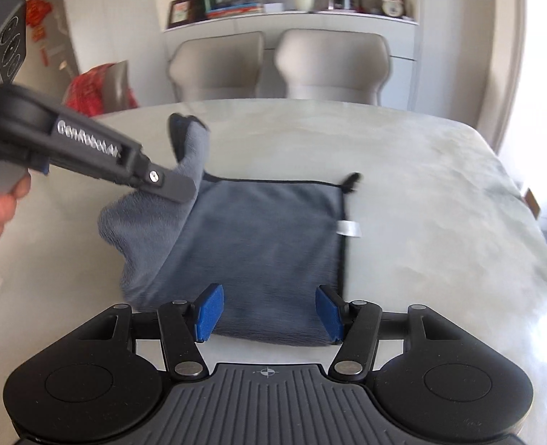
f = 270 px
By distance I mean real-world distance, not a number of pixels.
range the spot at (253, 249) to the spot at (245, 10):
142.4 cm
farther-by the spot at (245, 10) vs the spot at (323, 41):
19.2 cm
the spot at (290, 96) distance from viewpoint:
105.0 cm
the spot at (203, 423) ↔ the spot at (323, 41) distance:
117.0 cm
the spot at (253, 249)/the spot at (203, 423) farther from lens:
the spot at (253, 249)
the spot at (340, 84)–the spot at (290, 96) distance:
22.1 cm
